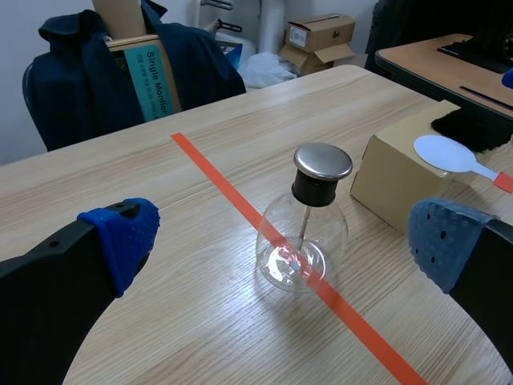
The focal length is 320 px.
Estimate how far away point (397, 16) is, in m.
1.047
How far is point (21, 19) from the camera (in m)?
1.302
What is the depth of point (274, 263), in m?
0.320
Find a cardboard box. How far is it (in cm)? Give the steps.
Location: (143, 63)
Edges: (130, 83), (169, 64)
Size in the image = √((169 - 130)² + (83 - 64)²) = 43 px
Actual size ≈ 8.3 cm
Depth = focal length × actual size / size in the image = 320 × 8.3 / 43 = 61.8 cm
